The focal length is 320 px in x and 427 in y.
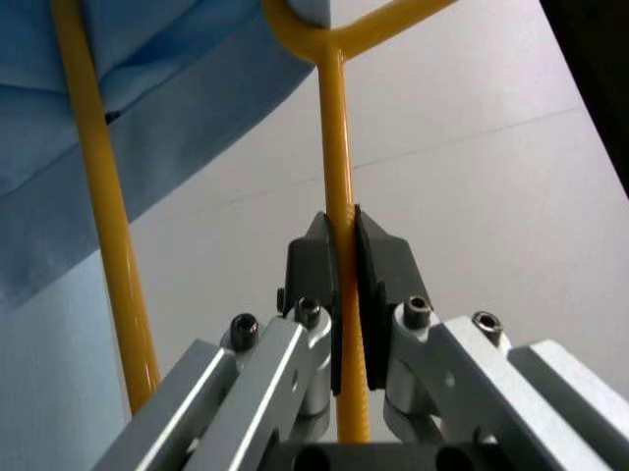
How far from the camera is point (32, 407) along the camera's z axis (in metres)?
0.370

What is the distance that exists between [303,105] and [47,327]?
538 mm

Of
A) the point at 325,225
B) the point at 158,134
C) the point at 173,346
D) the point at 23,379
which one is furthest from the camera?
the point at 173,346

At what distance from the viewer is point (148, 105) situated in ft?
0.562

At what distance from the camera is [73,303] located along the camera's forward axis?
0.420m

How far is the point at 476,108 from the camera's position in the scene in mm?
701

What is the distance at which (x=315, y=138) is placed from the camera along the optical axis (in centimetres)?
69.9

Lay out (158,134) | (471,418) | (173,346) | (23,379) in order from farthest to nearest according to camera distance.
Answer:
(173,346)
(23,379)
(158,134)
(471,418)

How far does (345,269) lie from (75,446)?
0.427m

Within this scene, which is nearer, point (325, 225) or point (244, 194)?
point (325, 225)

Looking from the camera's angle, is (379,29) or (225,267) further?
(225,267)

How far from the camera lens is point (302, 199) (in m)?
0.657

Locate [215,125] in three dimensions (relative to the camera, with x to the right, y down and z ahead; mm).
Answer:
(-54, -48, 180)

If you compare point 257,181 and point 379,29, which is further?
point 257,181

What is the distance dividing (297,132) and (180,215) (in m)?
0.272

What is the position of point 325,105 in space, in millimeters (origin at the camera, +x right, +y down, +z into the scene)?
(6, -44, 141)

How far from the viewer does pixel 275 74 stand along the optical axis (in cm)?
17.3

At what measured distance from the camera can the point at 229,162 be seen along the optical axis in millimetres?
630

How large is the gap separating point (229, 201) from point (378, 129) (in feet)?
1.036

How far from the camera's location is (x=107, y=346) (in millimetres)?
441

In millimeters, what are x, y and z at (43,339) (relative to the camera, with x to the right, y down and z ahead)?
(-331, 94, 391)

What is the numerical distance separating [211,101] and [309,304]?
0.394 ft

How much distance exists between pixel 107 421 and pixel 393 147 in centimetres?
57.8
